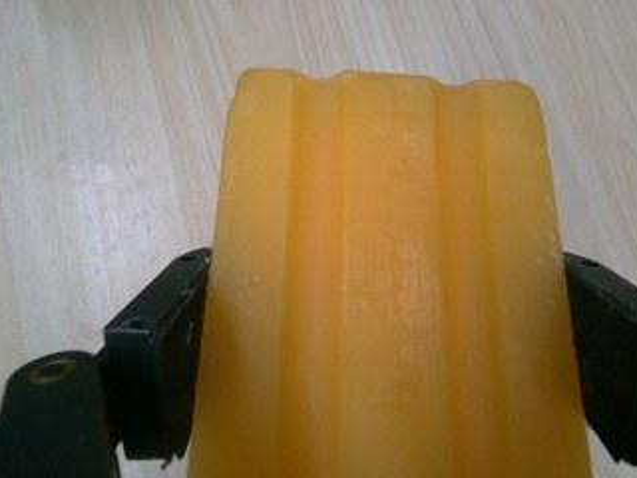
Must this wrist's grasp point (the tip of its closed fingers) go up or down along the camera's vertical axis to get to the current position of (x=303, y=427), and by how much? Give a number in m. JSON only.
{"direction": "down", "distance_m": 0.026}

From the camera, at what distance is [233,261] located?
0.081 meters

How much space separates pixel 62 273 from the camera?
0.211 meters

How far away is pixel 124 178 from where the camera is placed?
0.220 metres

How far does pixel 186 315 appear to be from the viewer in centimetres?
7.3

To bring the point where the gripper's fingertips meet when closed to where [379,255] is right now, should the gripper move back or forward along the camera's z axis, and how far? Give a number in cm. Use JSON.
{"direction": "back", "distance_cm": 3.2}

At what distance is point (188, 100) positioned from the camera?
229 millimetres

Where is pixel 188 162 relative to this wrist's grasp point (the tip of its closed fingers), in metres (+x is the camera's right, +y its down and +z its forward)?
(-0.080, -0.045, 0.111)

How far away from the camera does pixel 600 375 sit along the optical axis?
73mm

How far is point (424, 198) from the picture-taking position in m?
0.083

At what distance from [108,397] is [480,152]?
79mm

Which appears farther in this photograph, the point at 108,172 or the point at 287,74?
the point at 108,172

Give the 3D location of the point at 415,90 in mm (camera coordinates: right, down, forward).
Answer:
(20, -31, 90)

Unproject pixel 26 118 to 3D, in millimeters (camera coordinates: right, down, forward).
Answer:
(-148, -61, 225)

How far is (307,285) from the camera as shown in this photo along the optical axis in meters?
0.080

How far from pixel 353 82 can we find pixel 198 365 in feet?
0.209

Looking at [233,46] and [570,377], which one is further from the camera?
[233,46]

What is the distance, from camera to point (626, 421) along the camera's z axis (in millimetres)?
67

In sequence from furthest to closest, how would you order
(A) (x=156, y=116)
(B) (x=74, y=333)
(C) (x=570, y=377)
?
1. (A) (x=156, y=116)
2. (B) (x=74, y=333)
3. (C) (x=570, y=377)

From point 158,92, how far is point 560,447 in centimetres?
23.1

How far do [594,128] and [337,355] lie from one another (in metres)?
0.230

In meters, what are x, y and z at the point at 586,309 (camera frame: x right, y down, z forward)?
(0.049, 0.013, 0.076)

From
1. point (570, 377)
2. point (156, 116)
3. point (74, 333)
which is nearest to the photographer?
point (570, 377)

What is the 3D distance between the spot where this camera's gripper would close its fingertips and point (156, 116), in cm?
16.6

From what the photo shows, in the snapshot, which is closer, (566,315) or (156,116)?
(566,315)

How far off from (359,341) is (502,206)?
0.124 feet

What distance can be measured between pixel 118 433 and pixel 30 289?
175 millimetres
